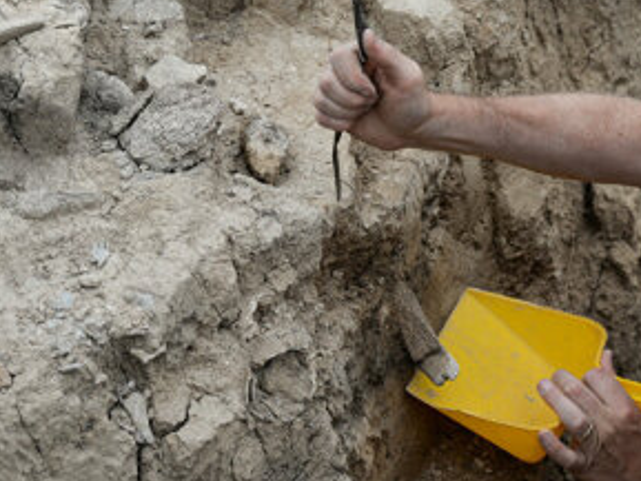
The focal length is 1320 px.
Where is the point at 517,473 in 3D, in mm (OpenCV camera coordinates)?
(384, 454, 2548)

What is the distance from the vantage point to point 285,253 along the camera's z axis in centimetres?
218

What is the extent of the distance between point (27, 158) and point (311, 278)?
0.50 meters

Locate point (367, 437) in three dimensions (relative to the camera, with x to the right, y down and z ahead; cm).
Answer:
(8, 35, 232)

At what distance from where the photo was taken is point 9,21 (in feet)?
7.19

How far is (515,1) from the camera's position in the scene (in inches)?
104

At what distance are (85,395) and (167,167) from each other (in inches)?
17.6

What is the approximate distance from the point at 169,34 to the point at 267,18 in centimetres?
22

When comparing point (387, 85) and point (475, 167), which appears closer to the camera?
point (387, 85)

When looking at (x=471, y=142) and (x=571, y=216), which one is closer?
(x=471, y=142)

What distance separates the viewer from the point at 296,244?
2.19 m

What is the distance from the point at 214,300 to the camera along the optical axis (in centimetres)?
209

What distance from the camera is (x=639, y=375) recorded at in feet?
10.0

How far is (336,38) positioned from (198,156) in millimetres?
438

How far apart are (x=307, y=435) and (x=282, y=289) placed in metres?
0.25

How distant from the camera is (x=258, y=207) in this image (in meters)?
2.19

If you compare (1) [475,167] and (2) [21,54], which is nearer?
(2) [21,54]

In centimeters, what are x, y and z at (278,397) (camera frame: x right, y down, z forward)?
(-7, 26, 217)

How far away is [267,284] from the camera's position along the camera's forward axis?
2176 mm

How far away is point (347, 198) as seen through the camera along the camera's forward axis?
7.42 ft

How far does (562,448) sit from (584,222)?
0.73 m
